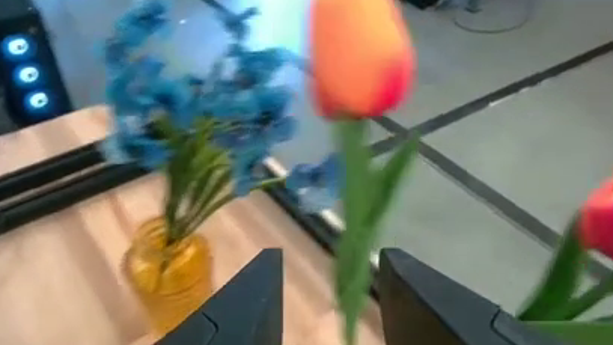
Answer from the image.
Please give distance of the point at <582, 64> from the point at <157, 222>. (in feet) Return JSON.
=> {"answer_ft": 9.3}
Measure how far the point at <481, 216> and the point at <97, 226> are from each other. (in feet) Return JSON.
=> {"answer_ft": 4.9}
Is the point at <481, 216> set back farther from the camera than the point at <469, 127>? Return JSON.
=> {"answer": false}
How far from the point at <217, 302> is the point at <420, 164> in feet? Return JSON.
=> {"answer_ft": 6.4}
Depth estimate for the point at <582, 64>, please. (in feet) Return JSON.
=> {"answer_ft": 8.7}
